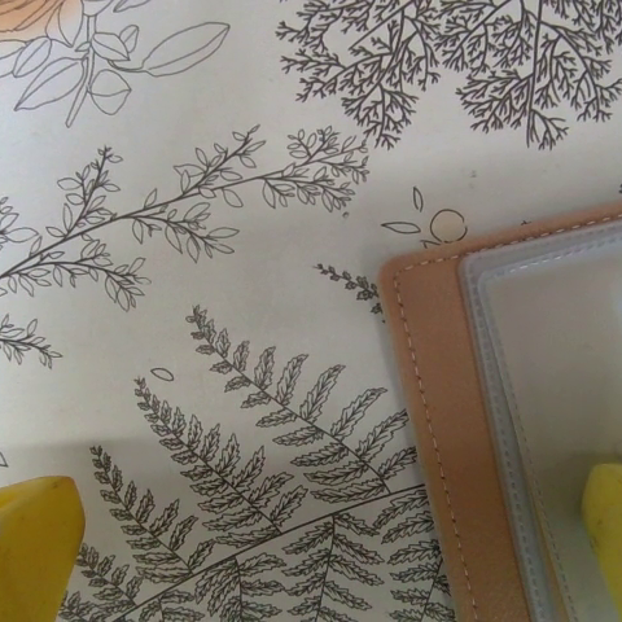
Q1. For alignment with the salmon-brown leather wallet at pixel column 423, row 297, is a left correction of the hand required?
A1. No.

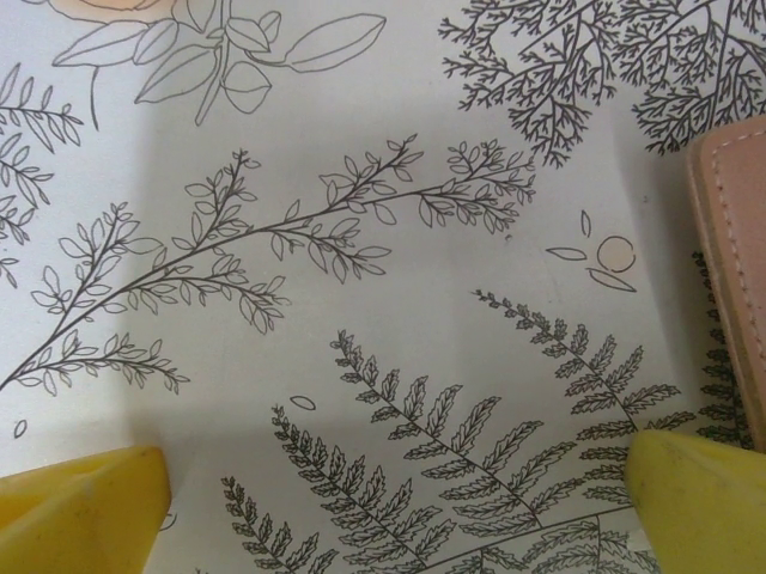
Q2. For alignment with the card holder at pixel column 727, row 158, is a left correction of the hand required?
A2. No.

